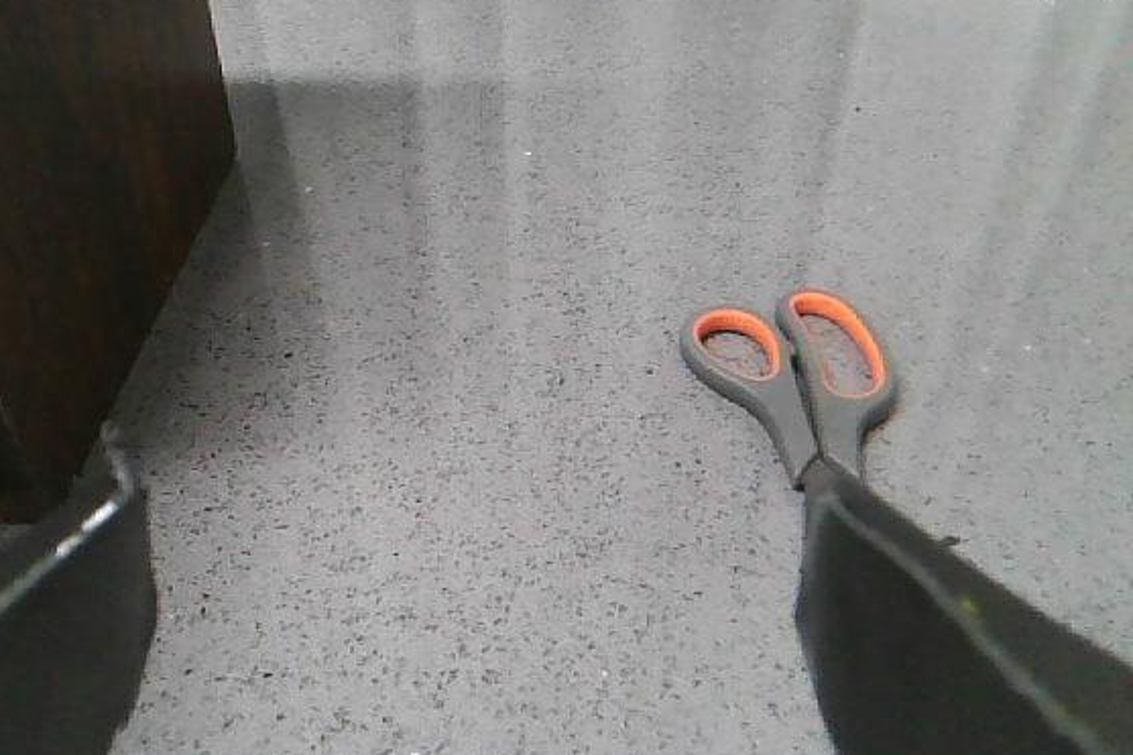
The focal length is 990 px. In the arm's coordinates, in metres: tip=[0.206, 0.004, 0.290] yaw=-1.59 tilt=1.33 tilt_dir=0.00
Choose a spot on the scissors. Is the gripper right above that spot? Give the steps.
Scissors: pixel (814, 422)
Where the gripper would land: below the image
Gap right in the image: about 0.106 m
Gap up in the image: about 0.185 m
Image right, in the arm's axes = (cos(yaw), sin(yaw)) = (cos(-1.59), sin(-1.59)) = (-0.019, -1.000)
Image up, in the arm's axes = (-sin(yaw), cos(yaw)) = (1.000, -0.019)
Move = gap right * image right + gap up * image up = 0.106 * (-0.019, -1.000) + 0.185 * (1.000, -0.019) = (0.183, -0.110) m
New position = tip + move = (0.206, 0.004) + (0.183, -0.110) = (0.389, -0.106) m
Distance to move = sqrt(0.183^2 + (-0.110)^2) = 0.214 m
Lined up (within 0.02 m)? 0.214 >= 0.02, so no
